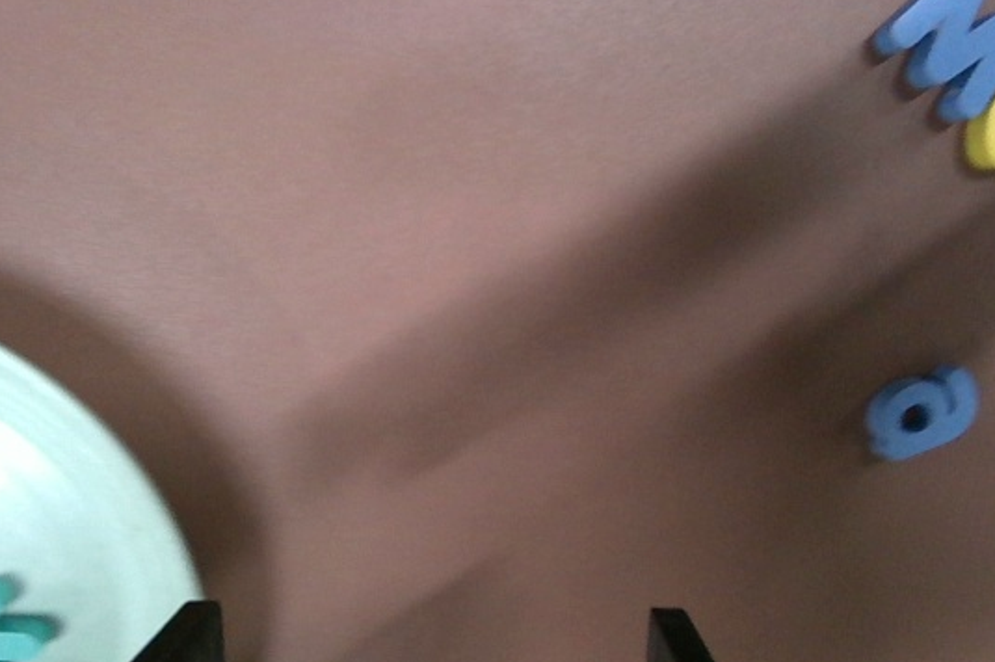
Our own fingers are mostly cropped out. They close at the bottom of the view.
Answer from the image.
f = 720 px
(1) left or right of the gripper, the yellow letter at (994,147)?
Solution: right
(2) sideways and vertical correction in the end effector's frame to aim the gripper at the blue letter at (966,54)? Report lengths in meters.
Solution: right: 0.149m / up: 0.149m
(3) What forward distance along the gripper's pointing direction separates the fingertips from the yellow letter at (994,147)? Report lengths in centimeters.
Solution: 5.9cm
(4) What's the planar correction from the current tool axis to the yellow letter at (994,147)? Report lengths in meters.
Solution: right: 0.162m / up: 0.124m
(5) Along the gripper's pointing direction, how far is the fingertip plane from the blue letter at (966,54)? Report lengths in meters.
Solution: 0.054m
